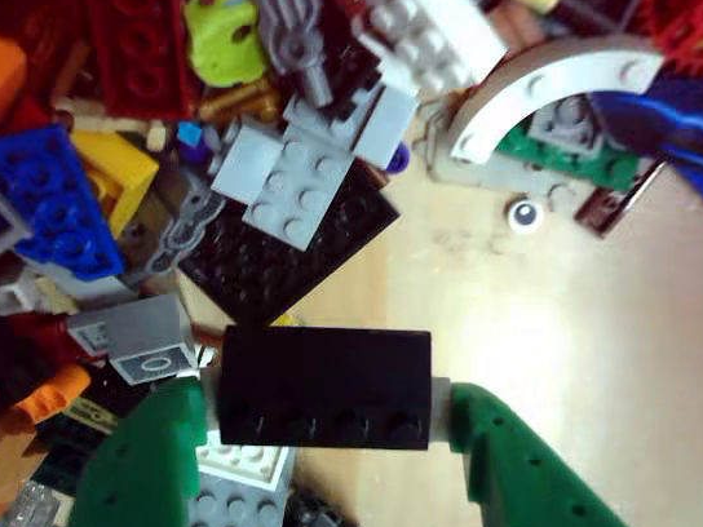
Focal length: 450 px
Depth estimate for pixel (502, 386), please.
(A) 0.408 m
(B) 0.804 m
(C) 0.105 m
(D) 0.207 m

(D)

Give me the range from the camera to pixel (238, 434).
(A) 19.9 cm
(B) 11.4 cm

(B)

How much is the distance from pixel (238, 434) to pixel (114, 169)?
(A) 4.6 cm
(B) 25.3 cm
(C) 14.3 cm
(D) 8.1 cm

(D)

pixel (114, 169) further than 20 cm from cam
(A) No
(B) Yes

(A)

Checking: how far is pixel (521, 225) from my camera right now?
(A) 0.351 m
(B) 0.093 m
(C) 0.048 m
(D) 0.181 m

(D)

